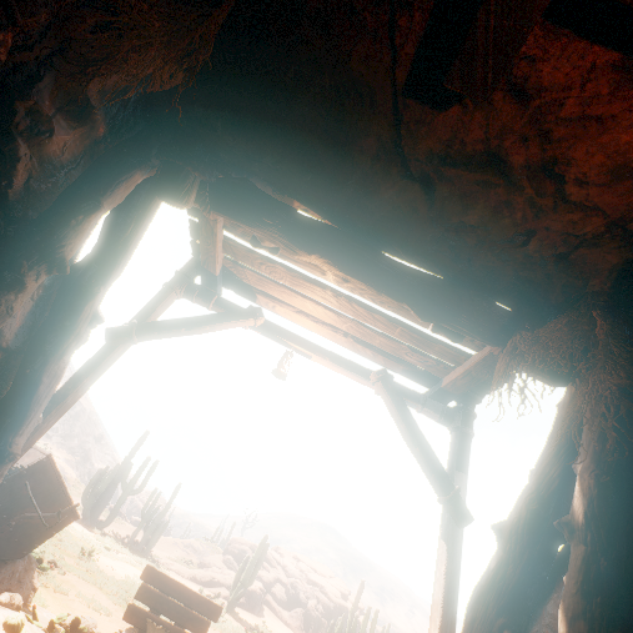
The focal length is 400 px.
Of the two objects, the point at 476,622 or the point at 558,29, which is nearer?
the point at 558,29

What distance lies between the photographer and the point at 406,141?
3.01 meters

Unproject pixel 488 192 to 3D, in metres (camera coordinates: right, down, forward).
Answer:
(1.28, -0.93, 3.11)

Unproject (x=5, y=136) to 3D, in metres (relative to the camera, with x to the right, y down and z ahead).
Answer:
(-2.05, -1.19, 2.50)

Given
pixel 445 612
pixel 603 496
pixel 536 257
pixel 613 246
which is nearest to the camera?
pixel 603 496

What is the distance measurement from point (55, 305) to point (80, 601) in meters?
7.10

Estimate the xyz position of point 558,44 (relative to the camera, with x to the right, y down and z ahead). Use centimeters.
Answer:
(135, -154, 236)

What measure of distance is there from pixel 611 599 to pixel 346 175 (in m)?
3.38

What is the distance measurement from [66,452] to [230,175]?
2069 inches

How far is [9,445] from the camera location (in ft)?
11.6

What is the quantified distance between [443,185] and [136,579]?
15.5 m

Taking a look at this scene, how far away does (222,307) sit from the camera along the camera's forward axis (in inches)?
237

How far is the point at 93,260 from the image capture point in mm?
3777

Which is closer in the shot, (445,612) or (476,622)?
(476,622)

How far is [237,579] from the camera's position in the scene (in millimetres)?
18597

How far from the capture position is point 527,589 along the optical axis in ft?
11.4

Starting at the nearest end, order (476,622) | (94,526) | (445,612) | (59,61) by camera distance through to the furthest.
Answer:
(59,61) < (476,622) < (445,612) < (94,526)

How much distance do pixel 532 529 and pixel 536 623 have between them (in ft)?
2.23

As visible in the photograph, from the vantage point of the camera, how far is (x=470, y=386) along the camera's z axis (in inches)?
210

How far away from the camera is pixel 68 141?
9.55 feet

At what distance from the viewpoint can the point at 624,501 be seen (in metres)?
2.82

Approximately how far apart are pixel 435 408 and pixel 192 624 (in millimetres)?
4338

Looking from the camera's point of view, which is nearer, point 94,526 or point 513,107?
point 513,107
